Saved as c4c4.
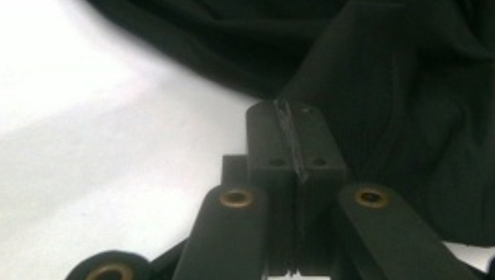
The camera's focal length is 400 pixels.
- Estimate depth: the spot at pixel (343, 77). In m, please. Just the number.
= 0.163
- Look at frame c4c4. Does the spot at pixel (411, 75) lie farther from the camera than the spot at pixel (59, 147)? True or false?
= True.
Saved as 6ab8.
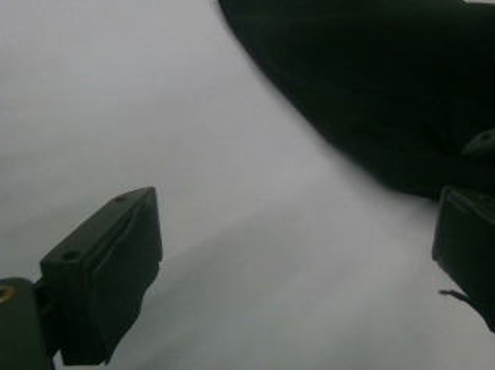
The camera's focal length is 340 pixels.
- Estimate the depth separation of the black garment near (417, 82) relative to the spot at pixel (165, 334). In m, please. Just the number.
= 0.077
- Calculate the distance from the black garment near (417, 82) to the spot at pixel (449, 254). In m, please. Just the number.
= 0.140
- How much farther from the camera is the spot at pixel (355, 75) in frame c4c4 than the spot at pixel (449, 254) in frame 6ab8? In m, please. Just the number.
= 0.083
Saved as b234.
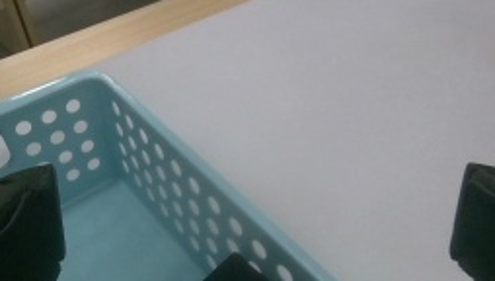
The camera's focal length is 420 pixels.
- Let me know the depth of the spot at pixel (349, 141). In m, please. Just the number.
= 0.329
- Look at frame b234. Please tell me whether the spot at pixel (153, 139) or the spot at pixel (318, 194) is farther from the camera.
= spot at pixel (318, 194)
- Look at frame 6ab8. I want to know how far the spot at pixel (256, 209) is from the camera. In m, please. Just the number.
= 0.143
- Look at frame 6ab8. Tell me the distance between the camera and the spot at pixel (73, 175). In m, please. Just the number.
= 0.138
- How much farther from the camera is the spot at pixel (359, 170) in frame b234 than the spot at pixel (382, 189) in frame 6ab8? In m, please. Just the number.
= 0.149
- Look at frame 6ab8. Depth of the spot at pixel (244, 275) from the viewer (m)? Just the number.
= 0.129
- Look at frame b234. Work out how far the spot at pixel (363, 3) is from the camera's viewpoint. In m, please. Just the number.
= 0.497
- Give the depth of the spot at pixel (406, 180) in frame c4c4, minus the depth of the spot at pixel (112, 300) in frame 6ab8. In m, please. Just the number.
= 0.115
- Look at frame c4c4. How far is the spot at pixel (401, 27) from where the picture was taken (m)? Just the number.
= 0.186
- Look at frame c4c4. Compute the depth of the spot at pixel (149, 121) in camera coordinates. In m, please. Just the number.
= 0.157
